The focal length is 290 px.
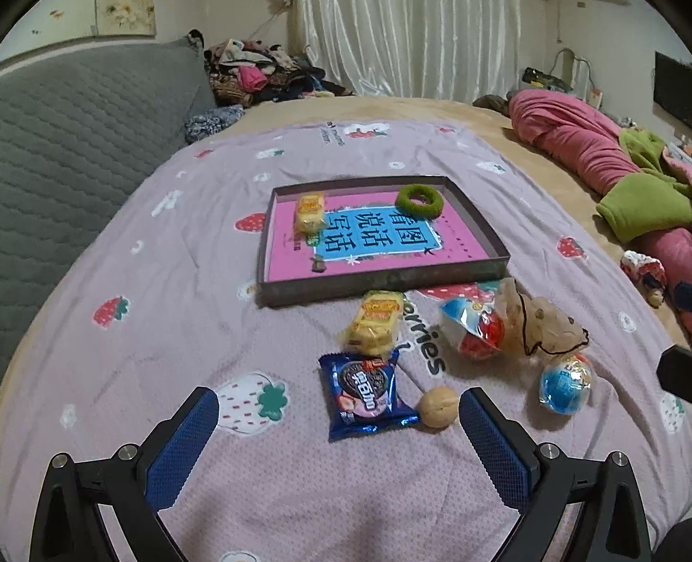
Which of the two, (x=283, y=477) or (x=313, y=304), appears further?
(x=313, y=304)

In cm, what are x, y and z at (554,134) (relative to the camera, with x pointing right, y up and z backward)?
(66.3, 48.9, -65.4)

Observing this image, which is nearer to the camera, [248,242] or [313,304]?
[313,304]

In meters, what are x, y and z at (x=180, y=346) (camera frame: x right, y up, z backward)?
(-0.176, -0.067, -0.265)

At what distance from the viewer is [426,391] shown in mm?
227

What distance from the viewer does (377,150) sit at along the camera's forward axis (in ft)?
2.04

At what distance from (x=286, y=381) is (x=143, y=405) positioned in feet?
0.49

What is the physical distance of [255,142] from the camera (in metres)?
0.73

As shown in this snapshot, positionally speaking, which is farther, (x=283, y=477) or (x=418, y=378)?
(x=418, y=378)

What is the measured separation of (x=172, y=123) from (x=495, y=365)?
50.69 inches

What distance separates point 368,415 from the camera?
20.0 cm

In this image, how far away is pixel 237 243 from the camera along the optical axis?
1.310 ft

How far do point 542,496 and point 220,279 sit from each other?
14.59 inches

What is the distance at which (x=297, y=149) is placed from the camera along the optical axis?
65.2cm

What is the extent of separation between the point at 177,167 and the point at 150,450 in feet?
2.65

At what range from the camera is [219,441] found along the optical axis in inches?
7.66

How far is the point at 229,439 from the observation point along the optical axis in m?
0.20

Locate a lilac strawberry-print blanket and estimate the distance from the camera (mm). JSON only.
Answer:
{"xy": [169, 313], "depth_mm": 299}

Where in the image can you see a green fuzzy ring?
(419,200)
